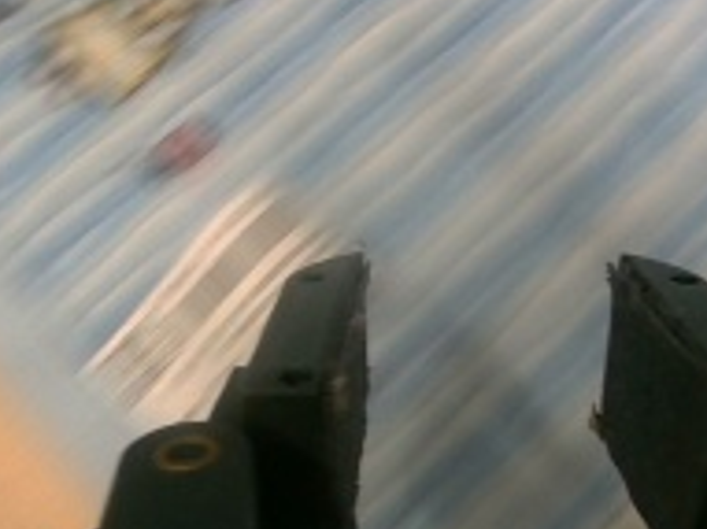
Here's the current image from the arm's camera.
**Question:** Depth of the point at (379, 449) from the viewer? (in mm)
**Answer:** About 130mm.

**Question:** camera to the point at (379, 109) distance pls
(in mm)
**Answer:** It's roughly 151mm from the lens.

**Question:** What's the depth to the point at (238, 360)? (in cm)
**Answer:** Close to 13.6cm.

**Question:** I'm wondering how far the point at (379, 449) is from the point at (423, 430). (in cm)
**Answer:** Roughly 0.8cm.

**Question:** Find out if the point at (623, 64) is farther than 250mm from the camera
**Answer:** Nope.

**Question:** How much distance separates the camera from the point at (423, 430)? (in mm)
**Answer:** About 130mm.

